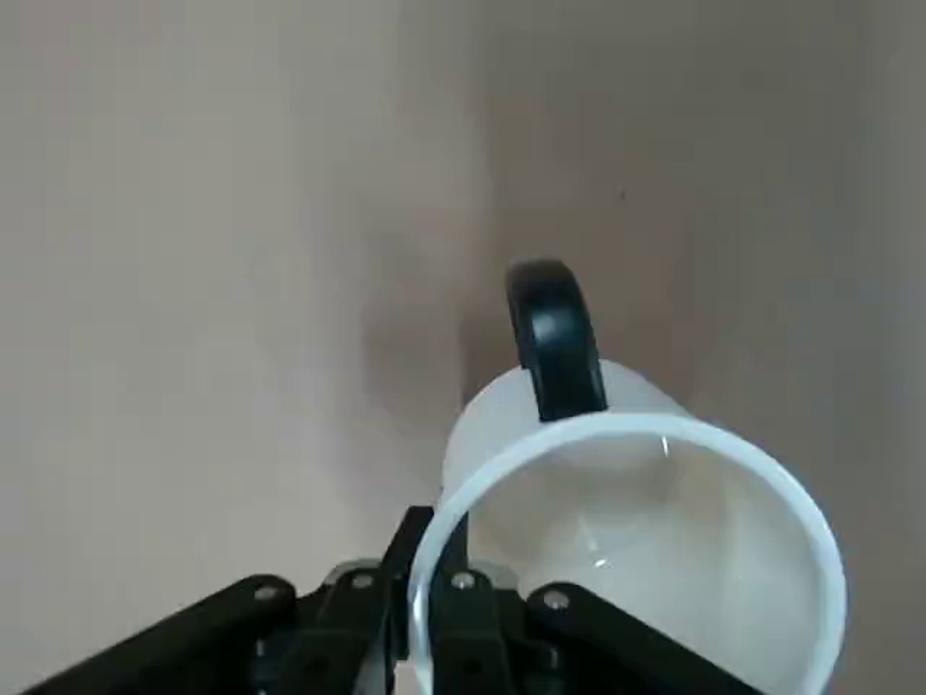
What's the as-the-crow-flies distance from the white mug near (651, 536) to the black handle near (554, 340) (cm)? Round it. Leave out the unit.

10

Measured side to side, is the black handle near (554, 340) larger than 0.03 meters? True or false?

false

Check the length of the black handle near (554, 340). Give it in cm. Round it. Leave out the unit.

4

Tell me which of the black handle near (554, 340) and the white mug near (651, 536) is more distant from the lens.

white mug

